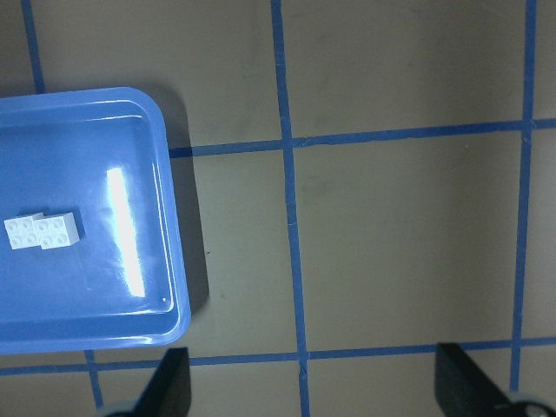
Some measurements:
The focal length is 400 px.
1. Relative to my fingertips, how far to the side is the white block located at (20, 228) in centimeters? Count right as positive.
-28.1
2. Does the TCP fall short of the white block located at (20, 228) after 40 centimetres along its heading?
nope
